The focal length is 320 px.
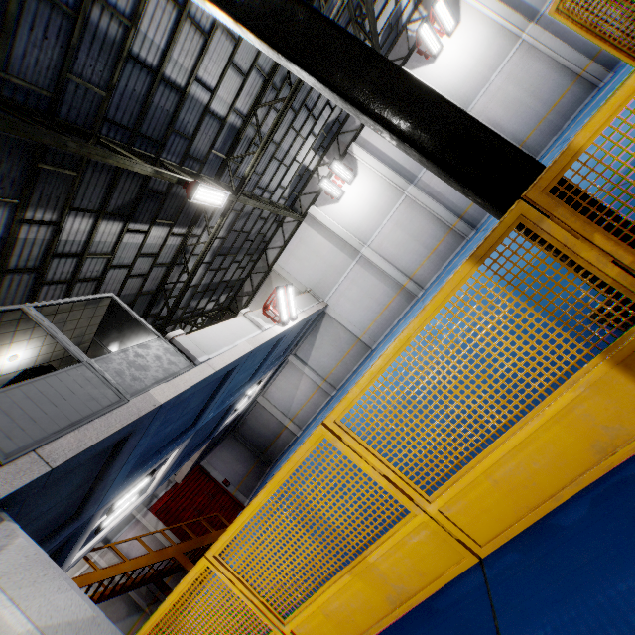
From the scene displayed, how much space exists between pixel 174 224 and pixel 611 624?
12.9m

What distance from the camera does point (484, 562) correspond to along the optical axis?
89.5 inches

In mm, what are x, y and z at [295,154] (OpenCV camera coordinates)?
(-1079, -7892, 15352)

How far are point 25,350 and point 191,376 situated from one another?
3.65 m

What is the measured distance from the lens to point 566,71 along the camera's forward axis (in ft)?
46.5

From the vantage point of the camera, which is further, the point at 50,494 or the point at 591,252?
the point at 50,494

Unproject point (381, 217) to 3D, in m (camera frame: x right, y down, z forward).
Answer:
(3.53, -5.50, 17.52)

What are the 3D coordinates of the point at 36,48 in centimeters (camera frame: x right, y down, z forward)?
(-496, -475, 560)

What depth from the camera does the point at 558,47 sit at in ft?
45.7

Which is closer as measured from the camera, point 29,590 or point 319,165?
point 29,590

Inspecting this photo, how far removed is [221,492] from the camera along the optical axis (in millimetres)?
19156

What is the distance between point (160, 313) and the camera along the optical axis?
14.8 metres

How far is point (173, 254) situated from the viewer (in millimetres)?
12750

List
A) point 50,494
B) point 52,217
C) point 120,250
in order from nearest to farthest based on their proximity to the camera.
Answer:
point 50,494
point 52,217
point 120,250

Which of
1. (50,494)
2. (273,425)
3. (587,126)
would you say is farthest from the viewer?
(273,425)

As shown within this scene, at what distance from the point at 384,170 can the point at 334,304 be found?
780 centimetres

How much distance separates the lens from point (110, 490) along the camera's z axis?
7.58 metres

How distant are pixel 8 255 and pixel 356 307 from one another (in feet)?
48.9

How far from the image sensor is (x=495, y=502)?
2229 millimetres

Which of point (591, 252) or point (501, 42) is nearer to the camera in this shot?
point (591, 252)

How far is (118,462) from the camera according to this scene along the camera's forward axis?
6691mm

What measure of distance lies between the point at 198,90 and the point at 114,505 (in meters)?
12.1

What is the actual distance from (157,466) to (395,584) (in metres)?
10.8
